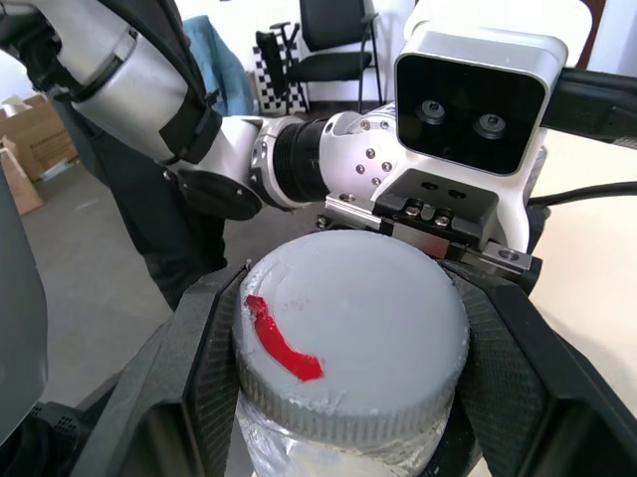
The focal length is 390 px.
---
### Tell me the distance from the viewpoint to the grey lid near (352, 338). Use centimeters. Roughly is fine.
7 cm

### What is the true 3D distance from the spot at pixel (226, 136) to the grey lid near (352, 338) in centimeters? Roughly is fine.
25 cm

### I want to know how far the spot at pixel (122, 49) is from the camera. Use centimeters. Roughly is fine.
24 cm

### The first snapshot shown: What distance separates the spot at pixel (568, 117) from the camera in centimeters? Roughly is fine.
10 cm

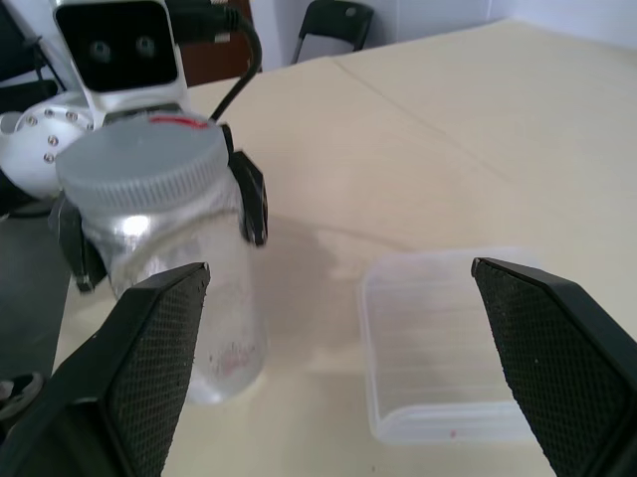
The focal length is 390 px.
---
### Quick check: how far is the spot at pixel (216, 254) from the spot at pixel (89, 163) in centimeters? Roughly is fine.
5 cm

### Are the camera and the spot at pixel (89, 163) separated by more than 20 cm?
No

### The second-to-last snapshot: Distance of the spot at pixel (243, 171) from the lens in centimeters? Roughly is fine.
30 cm

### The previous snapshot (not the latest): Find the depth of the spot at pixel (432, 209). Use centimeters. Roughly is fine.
13 cm

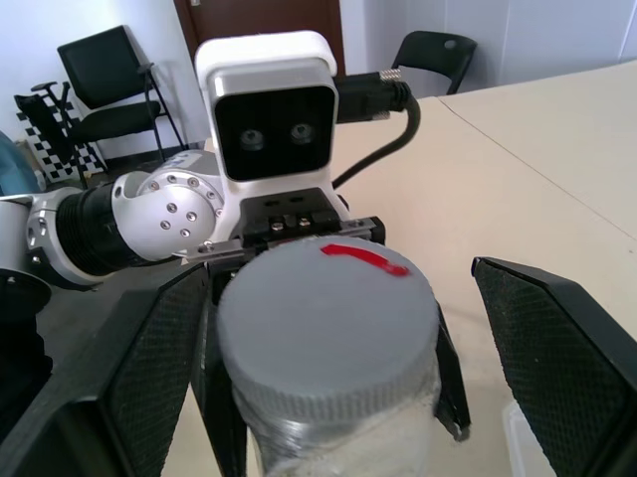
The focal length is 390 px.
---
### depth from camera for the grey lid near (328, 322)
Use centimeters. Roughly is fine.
8 cm

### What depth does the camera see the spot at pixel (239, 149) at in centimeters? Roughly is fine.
14 cm

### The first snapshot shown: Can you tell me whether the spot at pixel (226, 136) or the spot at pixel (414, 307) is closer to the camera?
The spot at pixel (414, 307)

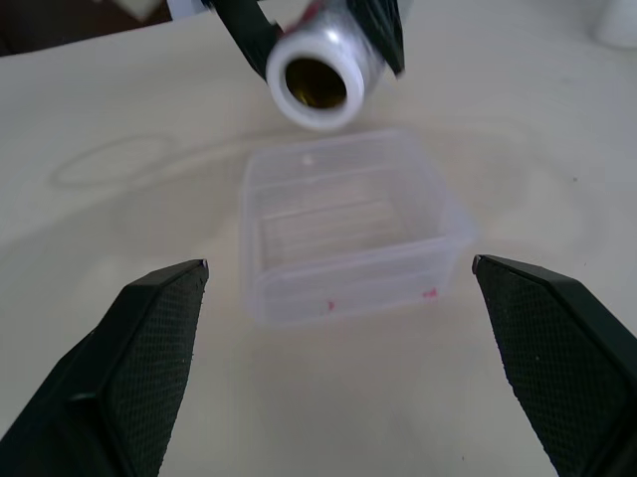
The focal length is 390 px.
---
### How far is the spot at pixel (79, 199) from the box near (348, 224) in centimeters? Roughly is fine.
21 cm

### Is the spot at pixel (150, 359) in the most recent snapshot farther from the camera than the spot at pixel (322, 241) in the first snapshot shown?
No

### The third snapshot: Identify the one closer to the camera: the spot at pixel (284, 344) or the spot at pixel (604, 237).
The spot at pixel (284, 344)

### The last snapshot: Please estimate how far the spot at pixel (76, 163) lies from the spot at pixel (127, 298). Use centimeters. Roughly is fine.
31 cm

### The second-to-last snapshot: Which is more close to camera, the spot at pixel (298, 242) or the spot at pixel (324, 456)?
The spot at pixel (324, 456)

